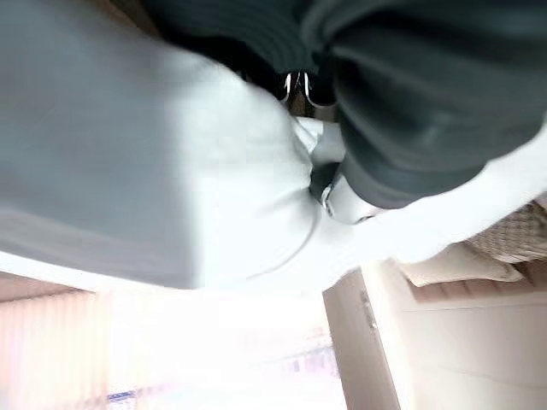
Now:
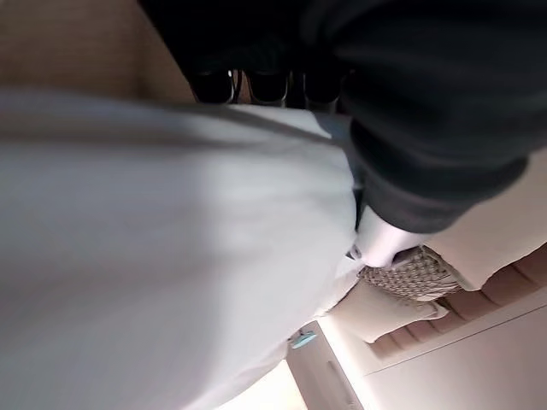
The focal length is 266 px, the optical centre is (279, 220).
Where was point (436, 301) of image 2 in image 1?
[513, 265]
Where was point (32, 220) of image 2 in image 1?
out of view
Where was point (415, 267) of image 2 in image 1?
[517, 226]
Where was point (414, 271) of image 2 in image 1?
[513, 229]
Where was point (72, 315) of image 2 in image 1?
out of view
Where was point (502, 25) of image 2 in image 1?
on the gripper
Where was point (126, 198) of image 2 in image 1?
out of view
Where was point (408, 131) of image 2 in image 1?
on the gripper
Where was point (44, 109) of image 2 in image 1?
out of view
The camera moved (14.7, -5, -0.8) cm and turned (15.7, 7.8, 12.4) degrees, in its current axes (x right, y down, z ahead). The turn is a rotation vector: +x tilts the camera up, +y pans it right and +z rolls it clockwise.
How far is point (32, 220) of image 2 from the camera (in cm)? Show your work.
In image 1: out of view, so can't triangulate
Depth by eye ≈ 7.9 cm
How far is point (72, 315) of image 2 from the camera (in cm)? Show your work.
In image 1: out of view, so can't triangulate
Depth by eye ≈ 8.1 cm
